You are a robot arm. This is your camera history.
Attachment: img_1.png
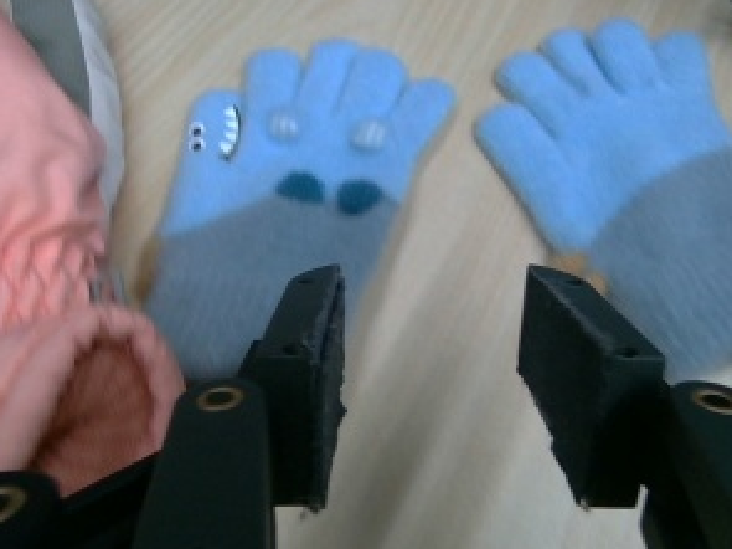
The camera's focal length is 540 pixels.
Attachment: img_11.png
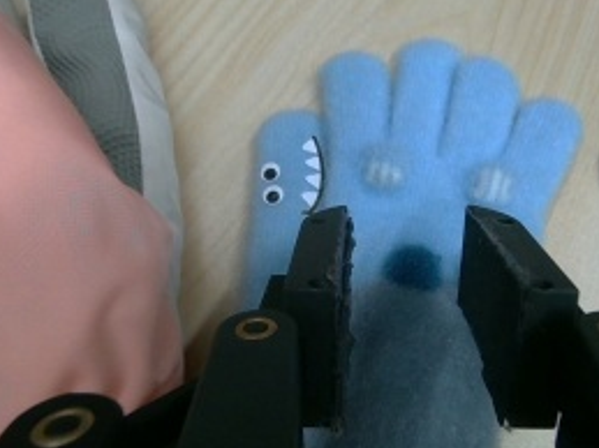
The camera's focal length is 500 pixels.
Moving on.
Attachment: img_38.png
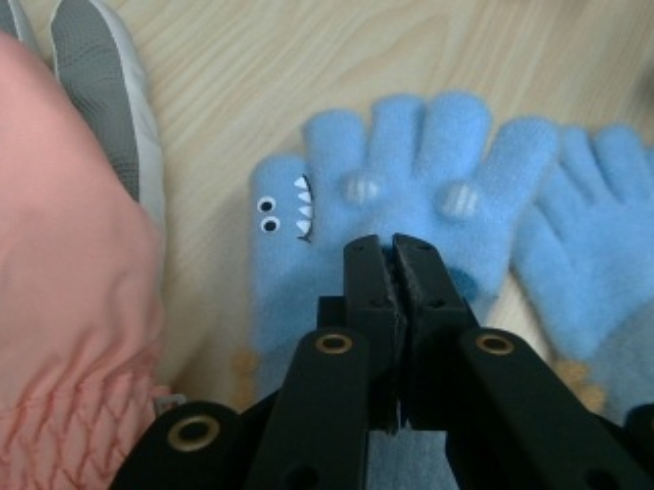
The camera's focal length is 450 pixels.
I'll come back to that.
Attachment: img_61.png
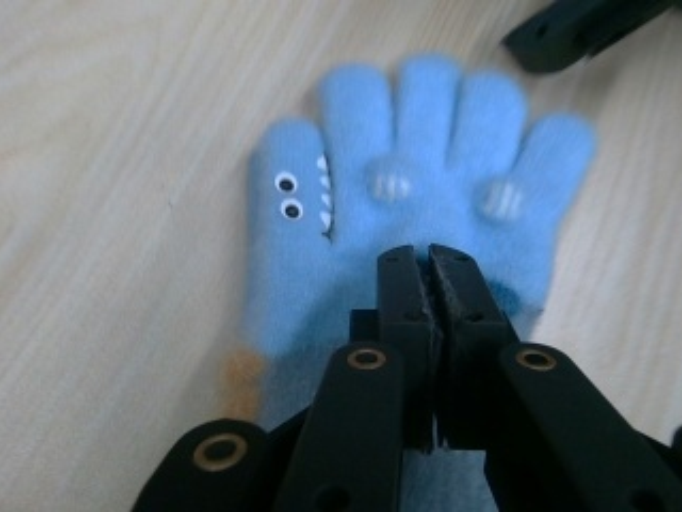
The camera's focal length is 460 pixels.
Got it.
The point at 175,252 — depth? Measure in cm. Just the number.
12.6
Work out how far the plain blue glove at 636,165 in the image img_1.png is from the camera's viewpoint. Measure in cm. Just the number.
16.6
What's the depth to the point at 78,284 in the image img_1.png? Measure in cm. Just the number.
12.4
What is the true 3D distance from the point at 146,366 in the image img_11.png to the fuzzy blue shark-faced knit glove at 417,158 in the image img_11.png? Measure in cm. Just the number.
8.3
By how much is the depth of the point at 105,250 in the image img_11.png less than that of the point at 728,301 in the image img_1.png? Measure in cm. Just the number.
4.9
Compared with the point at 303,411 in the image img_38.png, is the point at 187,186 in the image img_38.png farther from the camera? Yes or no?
Yes
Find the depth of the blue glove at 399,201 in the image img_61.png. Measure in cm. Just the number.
11.4
